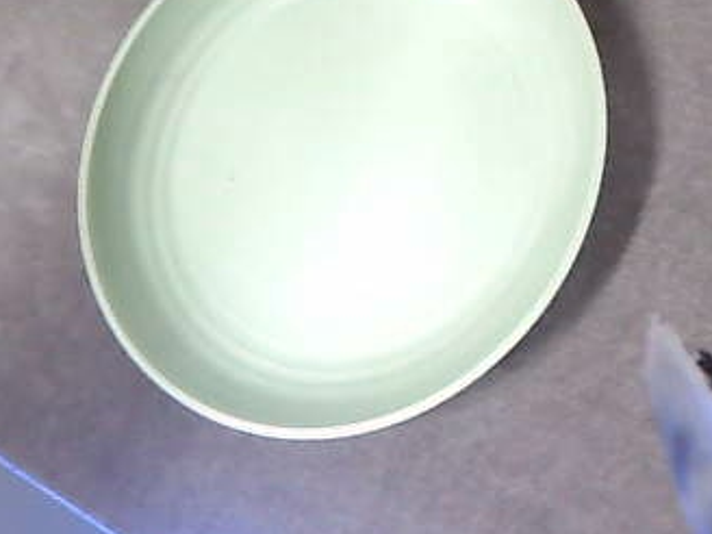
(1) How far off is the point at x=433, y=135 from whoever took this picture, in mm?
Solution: 341
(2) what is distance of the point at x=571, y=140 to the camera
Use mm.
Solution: 315
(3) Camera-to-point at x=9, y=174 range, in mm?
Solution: 415
